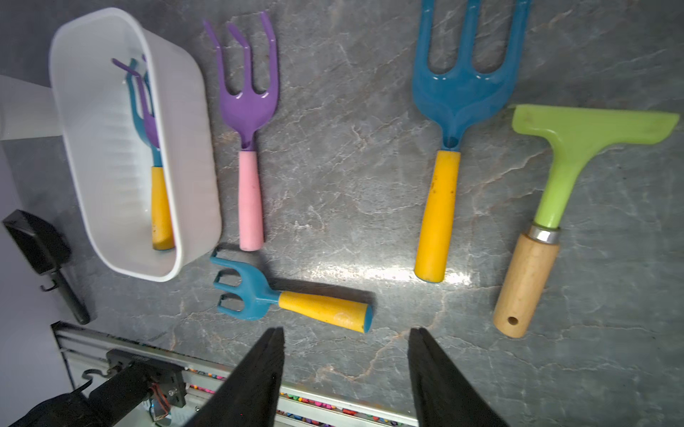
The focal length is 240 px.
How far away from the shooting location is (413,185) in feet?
0.705

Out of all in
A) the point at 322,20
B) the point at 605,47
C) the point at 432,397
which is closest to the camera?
the point at 432,397

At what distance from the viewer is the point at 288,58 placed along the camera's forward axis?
9.13 inches

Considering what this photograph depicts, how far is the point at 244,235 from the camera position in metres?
0.262

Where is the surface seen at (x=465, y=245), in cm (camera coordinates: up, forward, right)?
(-3.1, 20.9, 10.6)

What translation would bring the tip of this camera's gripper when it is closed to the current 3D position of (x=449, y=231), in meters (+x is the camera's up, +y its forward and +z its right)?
(0.033, 0.098, 0.085)

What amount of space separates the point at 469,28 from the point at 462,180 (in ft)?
0.345

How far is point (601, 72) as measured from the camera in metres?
0.160

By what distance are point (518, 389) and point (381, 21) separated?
12.76 inches

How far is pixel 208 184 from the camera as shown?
27.2 cm

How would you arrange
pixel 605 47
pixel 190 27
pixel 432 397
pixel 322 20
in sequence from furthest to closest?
1. pixel 190 27
2. pixel 322 20
3. pixel 605 47
4. pixel 432 397

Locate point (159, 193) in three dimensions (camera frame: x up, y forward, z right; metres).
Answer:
(0.017, 0.300, -0.231)

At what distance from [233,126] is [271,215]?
9.7cm

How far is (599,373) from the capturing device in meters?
0.193

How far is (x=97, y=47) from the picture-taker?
0.839ft

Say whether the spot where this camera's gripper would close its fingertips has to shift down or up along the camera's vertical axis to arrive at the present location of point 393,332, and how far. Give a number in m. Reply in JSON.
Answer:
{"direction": "down", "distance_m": 0.070}

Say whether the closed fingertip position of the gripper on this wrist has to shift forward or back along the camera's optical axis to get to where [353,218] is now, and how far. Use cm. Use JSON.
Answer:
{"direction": "forward", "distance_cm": 14.5}

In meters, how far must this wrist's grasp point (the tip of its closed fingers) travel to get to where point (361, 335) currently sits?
0.187

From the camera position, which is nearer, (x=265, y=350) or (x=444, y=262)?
(x=265, y=350)

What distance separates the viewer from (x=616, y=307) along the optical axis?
0.180 metres

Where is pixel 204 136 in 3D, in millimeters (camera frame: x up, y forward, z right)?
(74, 267, -155)

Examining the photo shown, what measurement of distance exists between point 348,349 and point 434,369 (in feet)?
0.738

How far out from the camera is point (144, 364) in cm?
41.3

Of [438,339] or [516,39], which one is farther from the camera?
[438,339]

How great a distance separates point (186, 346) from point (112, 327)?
8.00 inches

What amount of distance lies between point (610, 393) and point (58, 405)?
2.110 feet

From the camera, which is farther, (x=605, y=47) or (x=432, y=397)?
(x=605, y=47)
